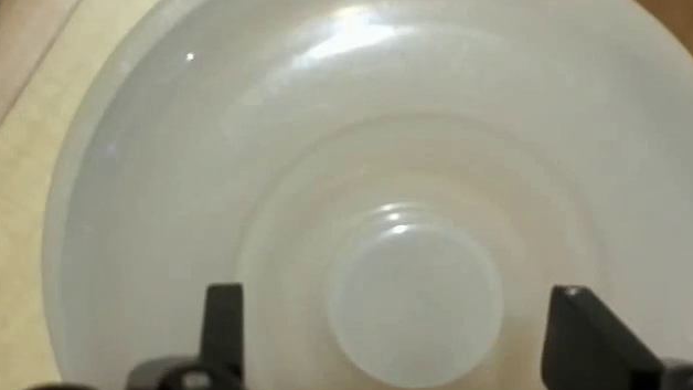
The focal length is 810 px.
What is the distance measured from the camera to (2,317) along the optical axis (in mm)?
232

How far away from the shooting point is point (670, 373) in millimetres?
130

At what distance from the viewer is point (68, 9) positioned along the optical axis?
0.761ft

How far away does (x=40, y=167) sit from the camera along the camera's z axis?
23.2 cm

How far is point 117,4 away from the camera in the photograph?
232 mm

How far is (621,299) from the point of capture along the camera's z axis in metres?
0.198
